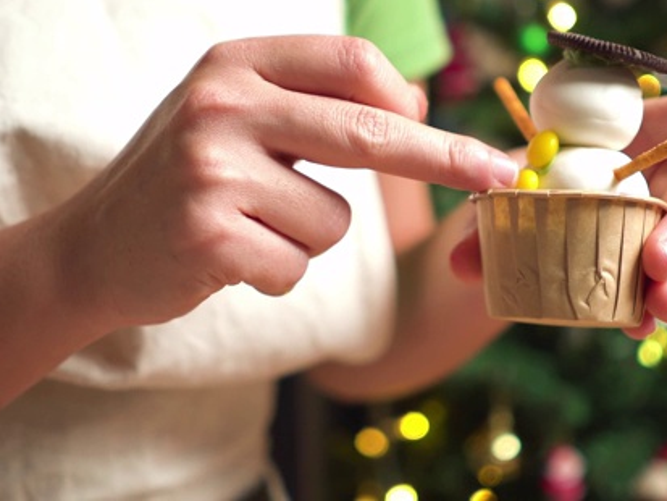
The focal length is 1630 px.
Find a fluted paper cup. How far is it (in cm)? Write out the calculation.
Location: (564, 256)
Endpoints: (480, 248), (640, 262)
Size in the image = √((640 - 480)² + (262 - 248)²) = 161 px
Physical size ≈ 5.5 cm
Depth = focal length · physical size / size in the image = 1630 · 5.5 / 161 = 55.7 cm
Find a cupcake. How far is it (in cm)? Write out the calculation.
Location: (575, 194)
Endpoints: (549, 324), (608, 42)
Size in the image = √((608 - 549)² + (324 - 42)²) = 288 px
Physical size ≈ 9.9 cm
Depth = focal length · physical size / size in the image = 1630 · 9.9 / 288 = 56.0 cm
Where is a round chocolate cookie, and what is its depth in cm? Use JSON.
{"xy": [611, 52], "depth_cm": 55.4}
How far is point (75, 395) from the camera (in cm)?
63.8
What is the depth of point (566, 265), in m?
0.56
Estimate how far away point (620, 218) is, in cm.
54.8
